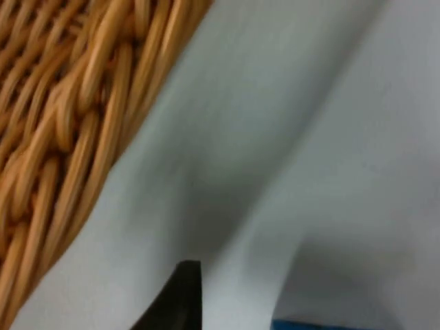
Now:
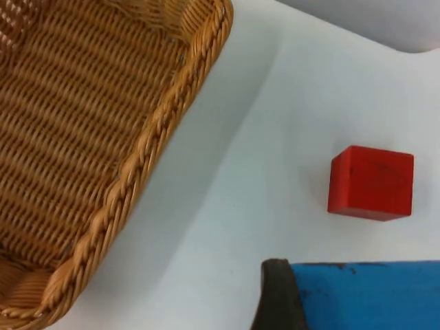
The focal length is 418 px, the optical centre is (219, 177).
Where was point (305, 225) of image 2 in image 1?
out of view
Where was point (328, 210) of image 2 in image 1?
out of view
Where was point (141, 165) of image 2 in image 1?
[137, 32]
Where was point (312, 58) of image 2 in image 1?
out of view
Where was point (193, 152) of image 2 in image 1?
[287, 13]
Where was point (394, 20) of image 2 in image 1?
out of view
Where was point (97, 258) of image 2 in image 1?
out of view
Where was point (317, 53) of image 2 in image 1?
out of view
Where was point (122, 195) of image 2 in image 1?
[59, 141]
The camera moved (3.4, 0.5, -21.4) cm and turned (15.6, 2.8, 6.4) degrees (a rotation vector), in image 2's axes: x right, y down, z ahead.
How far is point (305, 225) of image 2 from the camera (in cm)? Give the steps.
Same point in image 1: out of view, so can't triangulate
Depth by eye ≈ 35.8 cm
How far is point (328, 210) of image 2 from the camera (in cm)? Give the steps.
Same point in image 1: out of view, so can't triangulate
Depth by eye ≈ 35.8 cm
